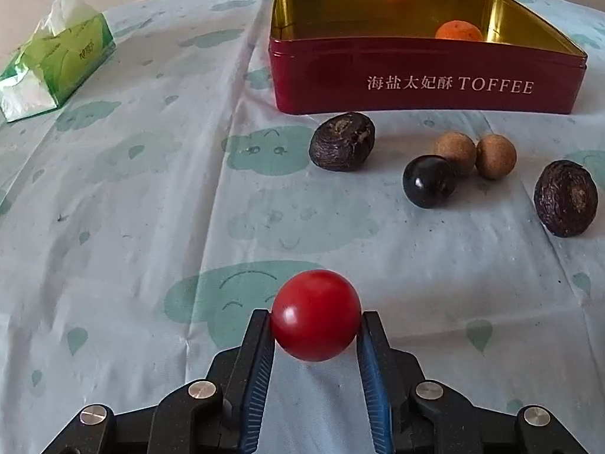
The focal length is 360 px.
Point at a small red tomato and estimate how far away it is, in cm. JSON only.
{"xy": [316, 309], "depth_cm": 10.4}
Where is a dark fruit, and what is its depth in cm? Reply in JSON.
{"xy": [566, 192], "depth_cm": 14.5}
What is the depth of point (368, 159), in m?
0.20
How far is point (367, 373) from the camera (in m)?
0.10
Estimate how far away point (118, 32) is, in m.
0.41
